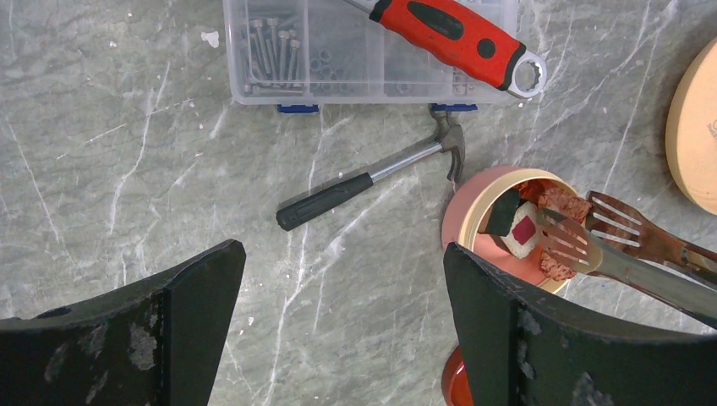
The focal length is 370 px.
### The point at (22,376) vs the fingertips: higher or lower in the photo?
lower

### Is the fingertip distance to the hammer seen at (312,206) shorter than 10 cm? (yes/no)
no

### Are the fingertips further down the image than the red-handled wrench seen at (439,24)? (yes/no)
yes

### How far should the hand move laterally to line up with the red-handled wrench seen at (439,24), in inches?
2.2 in to the right

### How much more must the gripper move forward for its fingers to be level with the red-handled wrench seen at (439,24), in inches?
6.1 in

